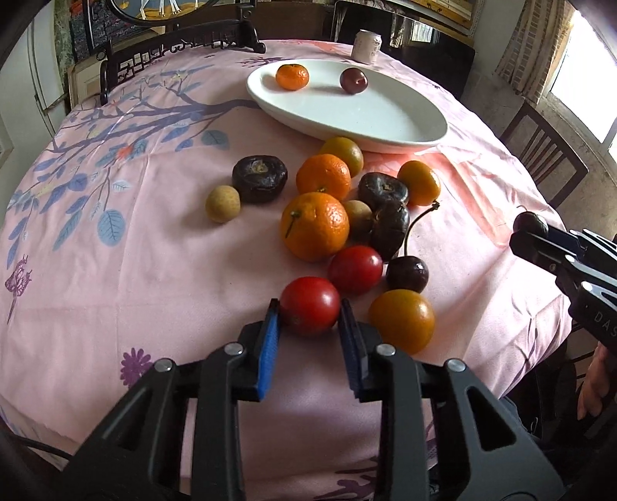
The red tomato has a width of 1.1 in.
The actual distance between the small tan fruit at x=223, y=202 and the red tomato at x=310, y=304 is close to 3.4 in.
